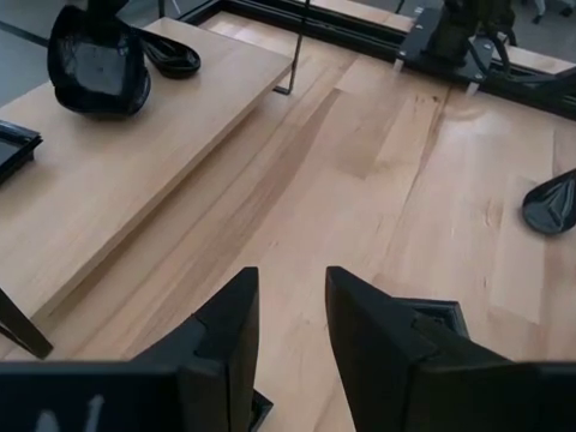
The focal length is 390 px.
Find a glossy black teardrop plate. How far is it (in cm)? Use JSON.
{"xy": [551, 199], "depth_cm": 39.1}
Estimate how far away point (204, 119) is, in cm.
38.1
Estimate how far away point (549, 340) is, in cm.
30.8
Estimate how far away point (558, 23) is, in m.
2.945
